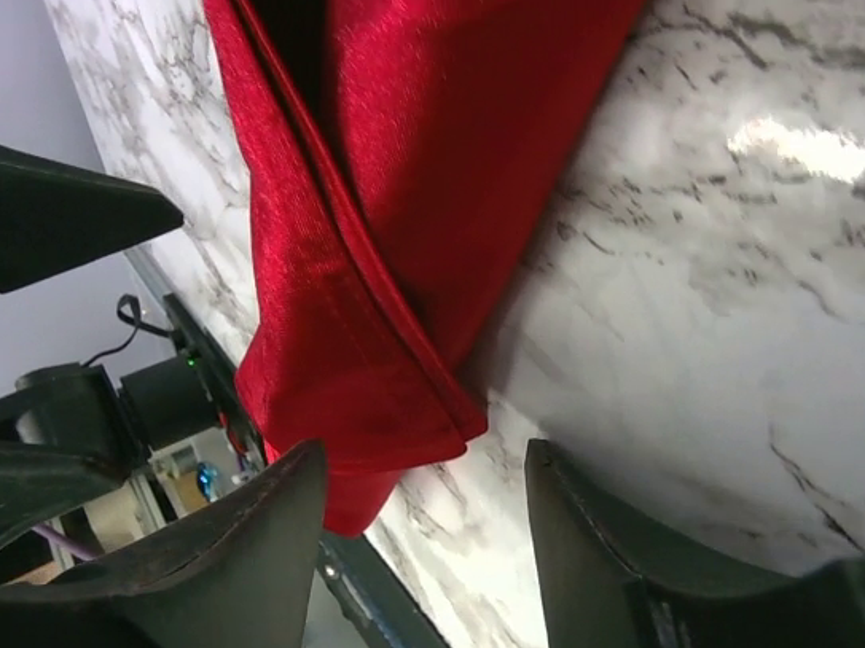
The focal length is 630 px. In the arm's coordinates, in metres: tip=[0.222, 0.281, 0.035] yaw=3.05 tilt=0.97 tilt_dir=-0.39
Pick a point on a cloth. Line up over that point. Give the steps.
Cloth: pixel (408, 117)
Where the gripper would land: (459, 436)
Gap right in the image ≈ 0.013 m (measured parallel to the ground, though from here the point appears left of the landing spot)
Gap up in the image ≈ 0.080 m
Image right, in the arm's axes = (cos(yaw), sin(yaw)) = (cos(3.05), sin(3.05)) = (-0.996, 0.091)
Image up, in the arm's axes = (-sin(yaw), cos(yaw)) = (-0.091, -0.996)
Move = gap right × image right + gap up × image up = 0.013 × (-0.996, 0.091) + 0.080 × (-0.091, -0.996) = (-0.020, -0.078) m
Target = tip + move = (0.222, 0.281) + (-0.020, -0.078) = (0.202, 0.203) m
Length of the move = √((-0.020)² + (-0.078)²) = 0.081 m
Already lined up (within 0.02 m)? 0.081 ≥ 0.02, so no
